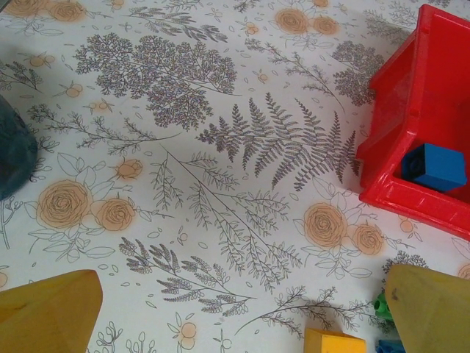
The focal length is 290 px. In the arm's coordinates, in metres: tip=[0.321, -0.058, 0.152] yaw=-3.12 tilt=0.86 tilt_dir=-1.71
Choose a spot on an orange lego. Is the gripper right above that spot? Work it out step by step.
Orange lego: at (334, 342)
Going straight down, the gripper lands at: (209, 290)
Gap right in the picture ≈ 0.082 m
Gap up in the picture ≈ -0.034 m
Picture right, in the arm's axes = (cos(yaw), sin(yaw)) = (cos(-3.12), sin(-3.12)) = (-1.000, -0.022)
Picture up, in the arm's axes = (-sin(yaw), cos(yaw)) = (0.022, -1.000)
Move = gap right · picture right + gap up · picture up = 0.082 · (-1.000, -0.022) + (-0.034) · (0.022, -1.000) = (-0.083, 0.032) m
Target = tip + move = (0.321, -0.058) + (-0.083, 0.032) = (0.238, -0.026) m
Length of the move = √((-0.083)² + 0.032²) = 0.089 m
Lined up (within 0.02 m)? 0.089 ≥ 0.02, so no
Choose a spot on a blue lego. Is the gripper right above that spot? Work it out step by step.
Blue lego: at (433, 166)
Going straight down, the gripper lands at: (209, 290)
Gap right in the picture ≈ 0.190 m
Gap up in the picture ≈ 0.098 m
Picture right, in the arm's axes = (cos(yaw), sin(yaw)) = (cos(-3.12), sin(-3.12)) = (-1.000, -0.022)
Picture up, in the arm's axes = (-sin(yaw), cos(yaw)) = (0.022, -1.000)
Move = gap right · picture right + gap up · picture up = 0.190 · (-1.000, -0.022) + 0.098 · (0.022, -1.000) = (-0.188, -0.102) m
Target = tip + move = (0.321, -0.058) + (-0.188, -0.102) = (0.133, -0.160) m
Length of the move = √((-0.188)² + (-0.102)²) = 0.214 m
Lined up (within 0.02 m)? 0.214 ≥ 0.02, so no
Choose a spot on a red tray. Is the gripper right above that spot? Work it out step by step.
Red tray: at (433, 88)
Going straight down, the gripper lands at: (209, 290)
Gap right in the picture ≈ 0.237 m
Gap up in the picture ≈ 0.202 m
Picture right, in the arm's axes = (cos(yaw), sin(yaw)) = (cos(-3.12), sin(-3.12)) = (-1.000, -0.022)
Picture up, in the arm's axes = (-sin(yaw), cos(yaw)) = (0.022, -1.000)
Move = gap right · picture right + gap up · picture up = 0.237 · (-1.000, -0.022) + 0.202 · (0.022, -1.000) = (-0.233, -0.207) m
Target = tip + move = (0.321, -0.058) + (-0.233, -0.207) = (0.088, -0.265) m
Length of the move = √((-0.233)² + (-0.207)²) = 0.312 m
Lined up (within 0.02 m)? 0.312 ≥ 0.02, so no
